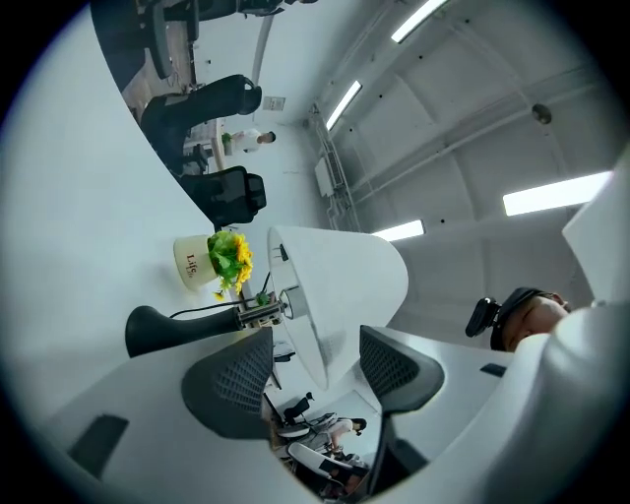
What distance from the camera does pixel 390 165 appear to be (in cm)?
232.9

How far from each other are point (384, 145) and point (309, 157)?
7.219ft

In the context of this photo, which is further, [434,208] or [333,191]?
[333,191]

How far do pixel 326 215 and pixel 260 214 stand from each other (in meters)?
1.68

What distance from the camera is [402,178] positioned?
7.910ft

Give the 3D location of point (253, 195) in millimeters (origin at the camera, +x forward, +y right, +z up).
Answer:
(1311, -605, 565)

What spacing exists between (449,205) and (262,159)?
4104mm

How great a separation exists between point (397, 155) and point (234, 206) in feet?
9.16

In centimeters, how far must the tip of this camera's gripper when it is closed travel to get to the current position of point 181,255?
34.2

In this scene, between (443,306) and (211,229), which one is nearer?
(211,229)

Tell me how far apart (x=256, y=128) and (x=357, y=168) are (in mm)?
3046

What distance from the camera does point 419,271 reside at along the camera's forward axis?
2.60 m

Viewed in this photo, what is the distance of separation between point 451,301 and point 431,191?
197.9 cm

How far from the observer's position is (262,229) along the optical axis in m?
3.22

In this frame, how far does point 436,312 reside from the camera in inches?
93.00

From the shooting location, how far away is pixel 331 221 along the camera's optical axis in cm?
344.7

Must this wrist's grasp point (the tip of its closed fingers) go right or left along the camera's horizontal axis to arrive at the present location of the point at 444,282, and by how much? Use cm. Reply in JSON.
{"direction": "right", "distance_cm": 229.7}

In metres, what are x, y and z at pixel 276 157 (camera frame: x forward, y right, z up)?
(3.441, -1.063, 2.564)

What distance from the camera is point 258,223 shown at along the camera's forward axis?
3.19 metres

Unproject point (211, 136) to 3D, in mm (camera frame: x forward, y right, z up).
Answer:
(1034, -1021, 1145)

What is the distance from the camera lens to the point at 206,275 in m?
0.30

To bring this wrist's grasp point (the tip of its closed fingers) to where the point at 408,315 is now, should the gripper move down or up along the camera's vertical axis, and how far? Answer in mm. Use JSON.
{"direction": "down", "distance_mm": 1369}

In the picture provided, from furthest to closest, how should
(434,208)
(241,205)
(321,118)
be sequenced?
(321,118)
(434,208)
(241,205)

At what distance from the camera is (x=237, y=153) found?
3041 mm

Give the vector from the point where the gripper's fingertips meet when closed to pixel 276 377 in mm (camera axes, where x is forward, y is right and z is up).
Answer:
(1156, -430, -1239)

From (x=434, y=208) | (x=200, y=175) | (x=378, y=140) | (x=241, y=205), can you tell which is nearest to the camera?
(x=200, y=175)
